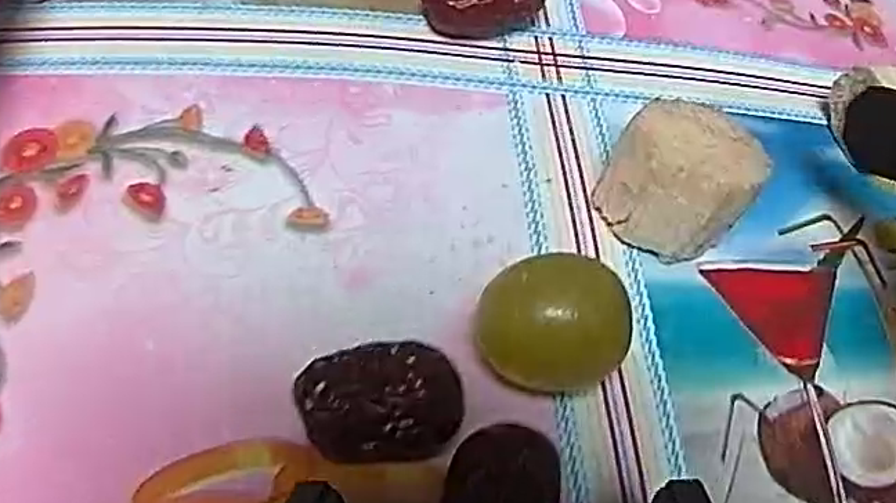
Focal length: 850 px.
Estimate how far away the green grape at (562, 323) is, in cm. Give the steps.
Physical span ≈ 2.6 cm
Edge pixels: (476, 323), (629, 323)
Span in pixels = 629 - 476 = 153 px
Depth = focal length · physical span / span in pixels = 850 · 2.6 / 153 = 14.4 cm
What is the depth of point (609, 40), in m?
0.21
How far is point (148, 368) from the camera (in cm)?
13.5
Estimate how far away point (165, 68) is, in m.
0.17
